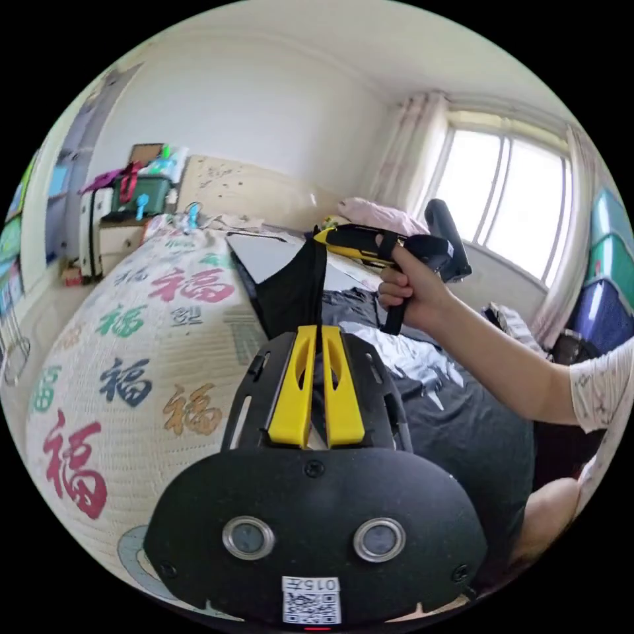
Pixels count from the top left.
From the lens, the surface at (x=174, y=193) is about 116 centimetres away.
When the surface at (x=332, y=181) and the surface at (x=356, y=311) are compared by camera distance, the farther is the surface at (x=332, y=181).
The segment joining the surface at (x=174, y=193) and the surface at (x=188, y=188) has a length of 17 centimetres.
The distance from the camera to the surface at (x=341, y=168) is 200 centimetres.
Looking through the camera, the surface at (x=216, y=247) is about 78 centimetres away.
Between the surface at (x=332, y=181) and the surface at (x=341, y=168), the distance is 25 centimetres.
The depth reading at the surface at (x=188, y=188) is 128 centimetres.
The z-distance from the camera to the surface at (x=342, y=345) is 10 centimetres.
